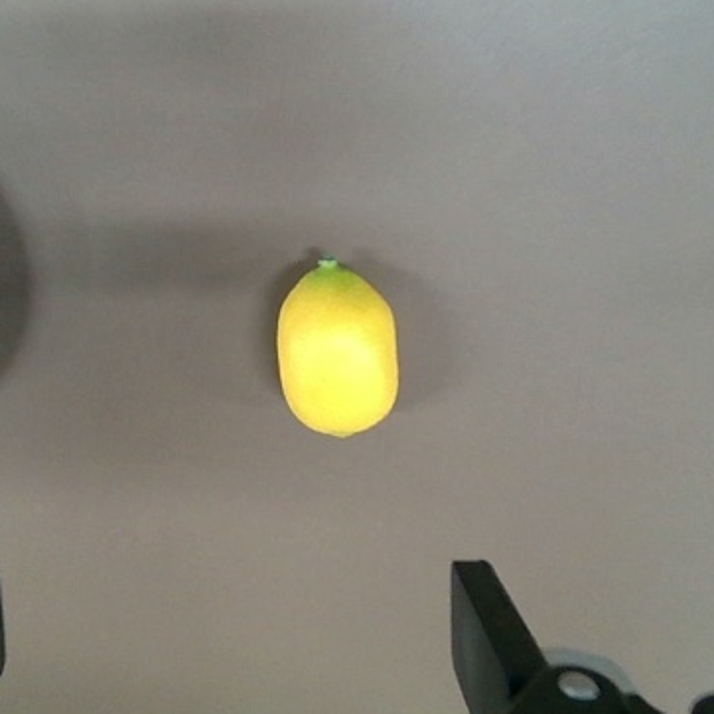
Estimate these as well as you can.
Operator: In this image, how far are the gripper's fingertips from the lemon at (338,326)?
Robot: about 21.1 cm
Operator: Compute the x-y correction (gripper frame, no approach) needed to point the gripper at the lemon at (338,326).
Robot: right: 4.1 cm, up: 2.1 cm
